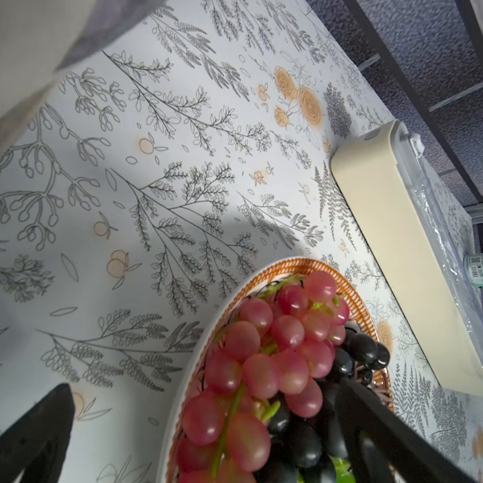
Which side of the plastic wrap at column 410, row 163 would you tap to send it away from the middle of the picture, left or right?
Answer:
Left
Sweeping sideways from the photo's centre, which direction gets you to the edge without ever passing the plastic wrap at column 410, row 163, right or left?
Answer:
Left
